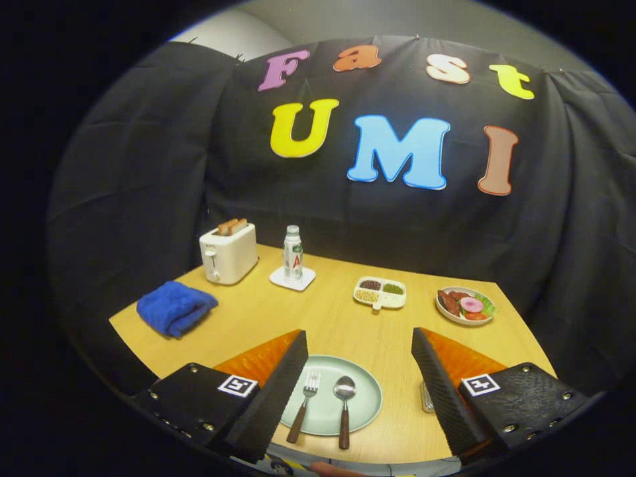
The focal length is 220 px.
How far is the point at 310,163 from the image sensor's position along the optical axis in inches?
34.38

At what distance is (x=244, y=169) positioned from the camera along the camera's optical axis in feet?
3.354

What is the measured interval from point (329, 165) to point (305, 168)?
0.367 ft

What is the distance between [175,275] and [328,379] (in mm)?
1249

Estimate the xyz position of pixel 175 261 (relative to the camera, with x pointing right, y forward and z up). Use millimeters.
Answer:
(-906, 1147, -147)

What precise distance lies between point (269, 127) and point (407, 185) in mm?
718

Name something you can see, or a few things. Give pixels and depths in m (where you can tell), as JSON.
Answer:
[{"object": "divided snack tray", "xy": [380, 293], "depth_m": 0.624}, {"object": "fork", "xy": [303, 405], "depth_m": 0.259}, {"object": "wooden table", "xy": [326, 318], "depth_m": 0.530}, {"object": "water bottle", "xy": [292, 254]}, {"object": "wire cutlery holder", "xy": [426, 397]}, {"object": "pale green plate", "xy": [362, 397], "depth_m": 0.274}]

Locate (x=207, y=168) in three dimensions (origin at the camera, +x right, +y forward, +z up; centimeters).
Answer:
(-69.7, 114.4, 48.4)

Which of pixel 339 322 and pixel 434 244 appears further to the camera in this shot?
pixel 434 244

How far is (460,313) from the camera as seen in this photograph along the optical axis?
0.496 metres

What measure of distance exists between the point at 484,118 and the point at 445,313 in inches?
33.50

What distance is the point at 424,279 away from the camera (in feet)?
2.457

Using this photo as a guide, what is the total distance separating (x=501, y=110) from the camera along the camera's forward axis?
0.480 metres

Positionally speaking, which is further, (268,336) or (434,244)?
(434,244)

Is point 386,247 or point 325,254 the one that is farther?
point 325,254

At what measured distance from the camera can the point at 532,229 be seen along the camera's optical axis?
1.816 ft

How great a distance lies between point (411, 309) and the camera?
560 millimetres

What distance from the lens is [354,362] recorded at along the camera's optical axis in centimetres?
37.5
